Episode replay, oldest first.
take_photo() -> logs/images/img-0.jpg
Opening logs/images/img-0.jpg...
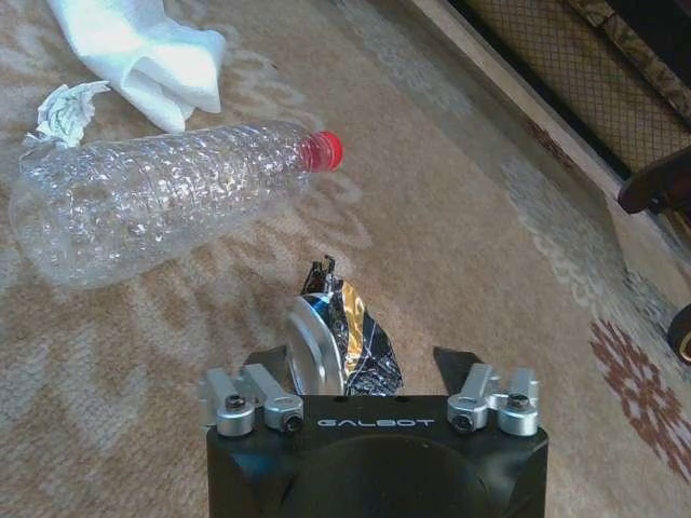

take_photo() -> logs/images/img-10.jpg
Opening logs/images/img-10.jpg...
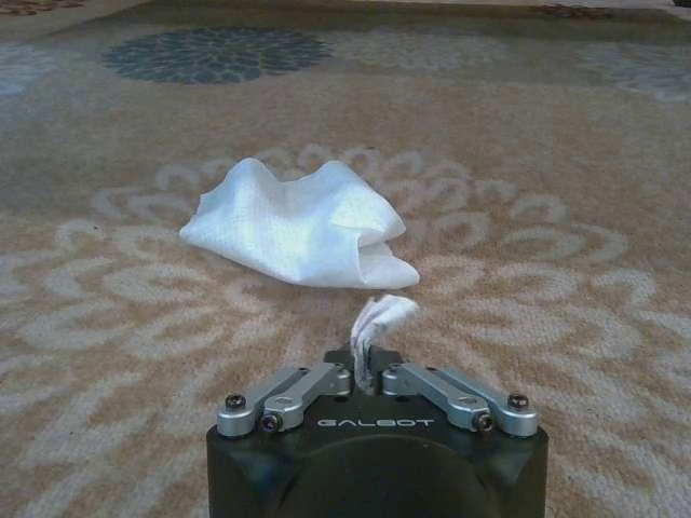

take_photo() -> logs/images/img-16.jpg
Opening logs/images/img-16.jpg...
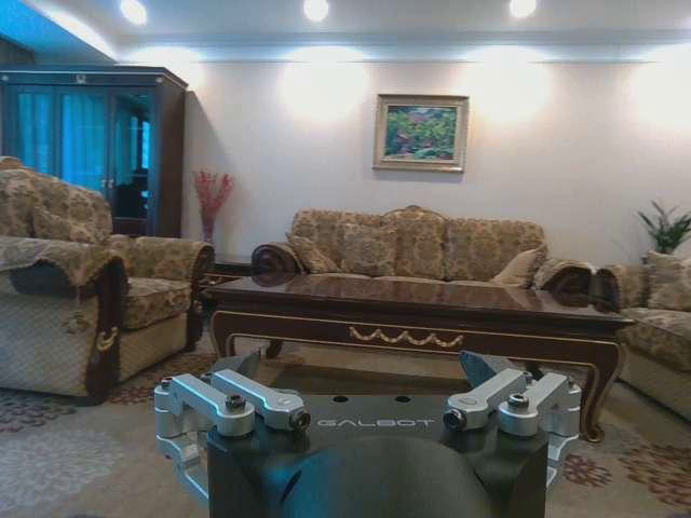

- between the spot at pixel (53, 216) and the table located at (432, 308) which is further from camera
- the spot at pixel (53, 216)
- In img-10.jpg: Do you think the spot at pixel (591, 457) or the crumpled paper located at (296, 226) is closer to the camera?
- the spot at pixel (591, 457)
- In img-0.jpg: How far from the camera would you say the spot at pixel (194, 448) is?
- 0.198 m
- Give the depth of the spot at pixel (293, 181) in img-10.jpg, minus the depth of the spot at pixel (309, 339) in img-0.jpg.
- 0.135 m
